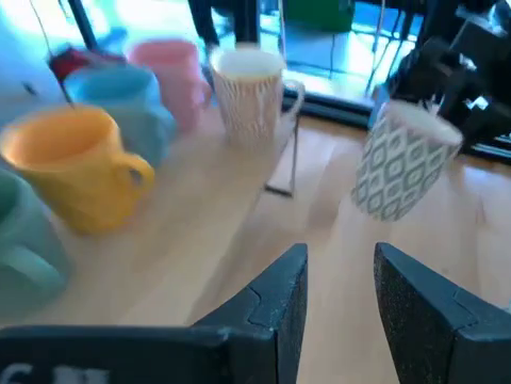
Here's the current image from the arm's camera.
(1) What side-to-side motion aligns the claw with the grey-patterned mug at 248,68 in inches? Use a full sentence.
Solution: In the left-right direction, the grey-patterned mug at 248,68 is displaced from the claw by 3.1 inches left.
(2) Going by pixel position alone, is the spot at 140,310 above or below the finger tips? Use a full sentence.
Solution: In the photo, the spot at 140,310 is below the finger tips.
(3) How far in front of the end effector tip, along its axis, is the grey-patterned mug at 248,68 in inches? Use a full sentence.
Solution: For the fingertips to be even with the grey-patterned mug at 248,68, the arm must advance 12.9 inches.
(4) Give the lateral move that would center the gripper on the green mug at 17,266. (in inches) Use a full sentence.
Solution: I need to move sideways to line up with the green mug at 17,266, and the move is 8.3 inches left.
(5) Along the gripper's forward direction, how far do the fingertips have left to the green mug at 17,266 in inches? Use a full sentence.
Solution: Depth-wise, along the approach, the green mug at 17,266 lies in front of the fingers by 4.2 inches.
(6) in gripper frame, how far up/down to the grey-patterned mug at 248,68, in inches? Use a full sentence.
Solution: The TCP, moving up or down in the tool frame to center on the grey-patterned mug at 248,68, needs to go 2.3 inches up.
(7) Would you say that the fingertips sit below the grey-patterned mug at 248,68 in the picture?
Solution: Yes.
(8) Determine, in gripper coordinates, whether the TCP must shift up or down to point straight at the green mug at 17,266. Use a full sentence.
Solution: To aim directly at the green mug at 17,266, the end effector must shift, in its own frame, down.
